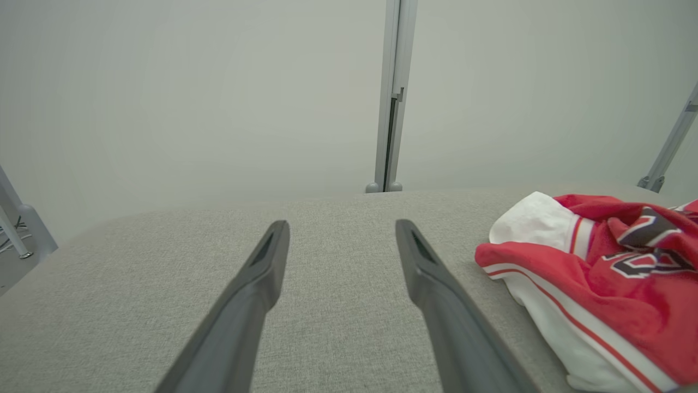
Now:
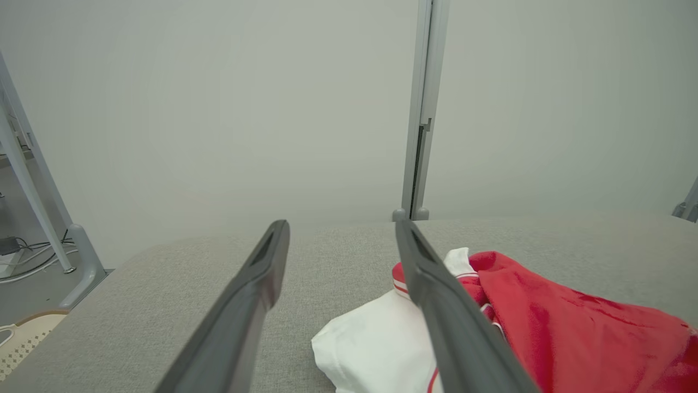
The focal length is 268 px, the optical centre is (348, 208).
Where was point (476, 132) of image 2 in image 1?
[450, 104]
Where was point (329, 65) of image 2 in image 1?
[294, 26]
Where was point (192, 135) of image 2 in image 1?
[146, 104]
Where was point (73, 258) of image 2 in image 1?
[29, 243]
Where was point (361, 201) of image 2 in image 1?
[333, 176]
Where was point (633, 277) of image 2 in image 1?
hidden
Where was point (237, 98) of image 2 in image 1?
[194, 63]
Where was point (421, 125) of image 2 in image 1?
[393, 97]
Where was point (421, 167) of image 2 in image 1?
[394, 140]
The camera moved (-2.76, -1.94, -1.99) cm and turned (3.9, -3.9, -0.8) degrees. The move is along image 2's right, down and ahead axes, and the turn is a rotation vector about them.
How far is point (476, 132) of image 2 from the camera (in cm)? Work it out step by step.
In image 1: (450, 104)
Lens distortion: small
Corrected for the turn = (450, 104) rotated by (-3.9, 3.9, 0.8) degrees = (470, 123)
Shift in y = 123 - 132 = -9 px, too small to triangulate
Depth: about 72.3 cm
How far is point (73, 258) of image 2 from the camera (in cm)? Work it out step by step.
In image 1: (29, 243)
Lens distortion: too large to triangulate
Depth: about 95.3 cm
